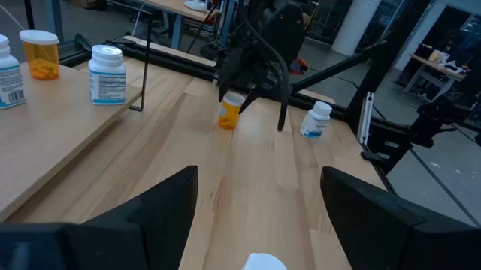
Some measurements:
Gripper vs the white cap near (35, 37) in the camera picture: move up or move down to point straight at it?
up
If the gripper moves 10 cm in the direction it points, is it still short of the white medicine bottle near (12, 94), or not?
Yep.
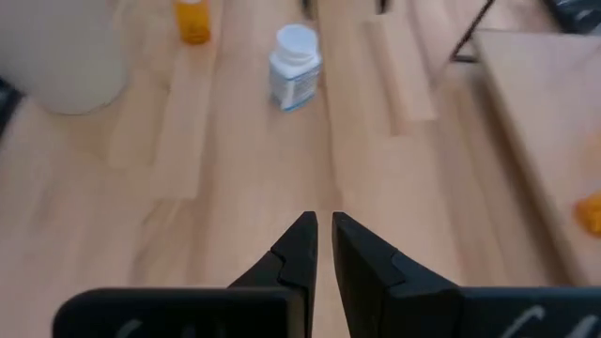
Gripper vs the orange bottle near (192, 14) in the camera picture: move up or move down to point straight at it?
up
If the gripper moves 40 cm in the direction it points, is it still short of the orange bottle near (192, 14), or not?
Nope.
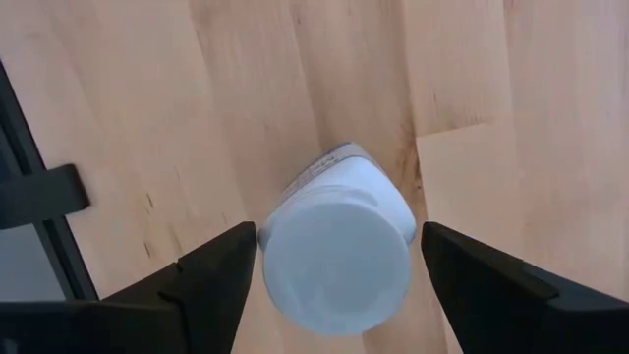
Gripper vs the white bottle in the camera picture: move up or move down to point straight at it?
up
